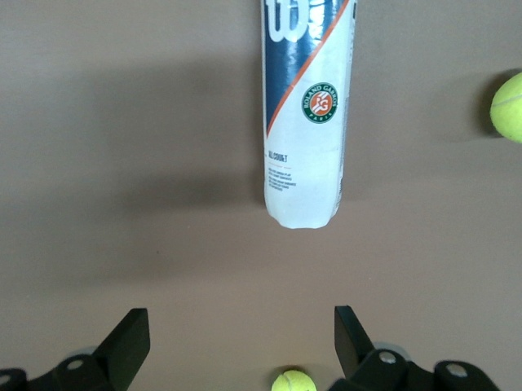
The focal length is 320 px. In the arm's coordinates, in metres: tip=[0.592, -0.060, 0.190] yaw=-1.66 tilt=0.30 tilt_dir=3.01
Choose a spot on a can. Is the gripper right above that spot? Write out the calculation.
Can: pixel (307, 32)
Where the gripper would land: (253, 179)
Offset right in the image: about 0.043 m
Offset up in the image: about 0.136 m
Image right, in the arm's axes = (cos(yaw), sin(yaw)) = (cos(-1.66), sin(-1.66)) = (-0.089, -0.996)
Image up, in the arm's axes = (-sin(yaw), cos(yaw)) = (0.996, -0.089)
Move = offset right * image right + offset up * image up = 0.043 * (-0.089, -0.996) + 0.136 * (0.996, -0.089) = (0.132, -0.055) m
Goal = tip + move = (0.592, -0.060) + (0.132, -0.055) = (0.724, -0.115) m
Length of the move = sqrt(0.132^2 + (-0.055)^2) = 0.143 m
Lined up (within 0.02 m)? 0.143 >= 0.02, so no
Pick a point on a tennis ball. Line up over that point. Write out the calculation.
Tennis ball: pixel (506, 105)
Where the gripper would land: (253, 179)
Offset right in the image: about 0.229 m
Offset up in the image: about 0.082 m
Image right, in the arm's axes = (cos(yaw), sin(yaw)) = (cos(-1.66), sin(-1.66)) = (-0.089, -0.996)
Image up, in the arm's axes = (-sin(yaw), cos(yaw)) = (0.996, -0.089)
Move = offset right * image right + offset up * image up = 0.229 * (-0.089, -0.996) + 0.082 * (0.996, -0.089) = (0.061, -0.235) m
Goal = tip + move = (0.592, -0.060) + (0.061, -0.235) = (0.653, -0.295) m
Length of the move = sqrt(0.061^2 + (-0.235)^2) = 0.243 m
Already lined up (within 0.02 m)? 0.243 >= 0.02, so no
